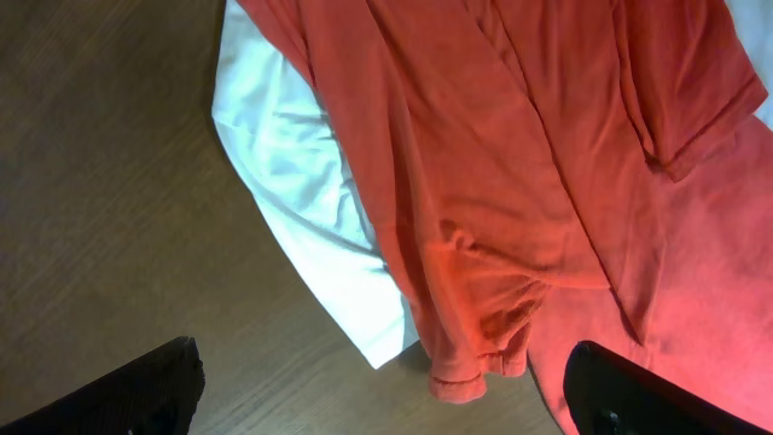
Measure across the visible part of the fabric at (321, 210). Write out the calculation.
True size ≈ 25.1 cm
Edges: (221, 39), (402, 350)
Size in pixels = √((402 − 221)² + (350 − 39)²) = 360 px
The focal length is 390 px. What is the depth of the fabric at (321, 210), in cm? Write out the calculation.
Distance from the camera = focal length × true size / size in pixels = 390 × 25.1 / 360 = 27.2 cm
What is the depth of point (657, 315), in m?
0.282
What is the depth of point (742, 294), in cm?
28.3
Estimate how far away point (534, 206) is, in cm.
26.4
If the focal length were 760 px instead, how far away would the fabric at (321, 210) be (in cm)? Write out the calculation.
Distance from the camera = focal length × true size / size in pixels = 760 × 25.1 / 360 = 53.0 cm
